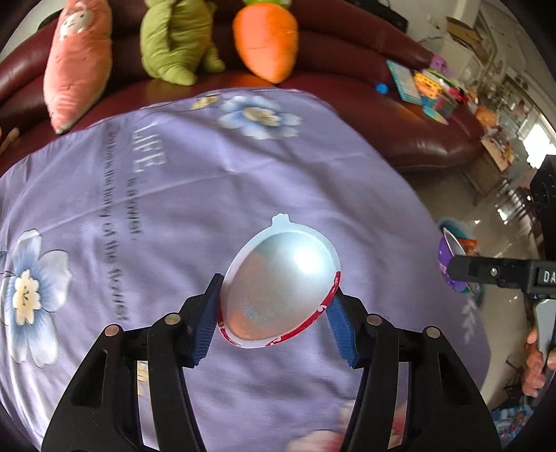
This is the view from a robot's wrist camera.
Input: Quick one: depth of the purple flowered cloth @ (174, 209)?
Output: 7.7 inches
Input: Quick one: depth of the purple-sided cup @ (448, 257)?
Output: 4.8 inches
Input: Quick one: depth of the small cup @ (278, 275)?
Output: 4.3 inches
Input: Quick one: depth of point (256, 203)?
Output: 8.5 inches
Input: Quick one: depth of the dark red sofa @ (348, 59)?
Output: 30.1 inches
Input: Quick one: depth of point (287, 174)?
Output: 9.3 inches
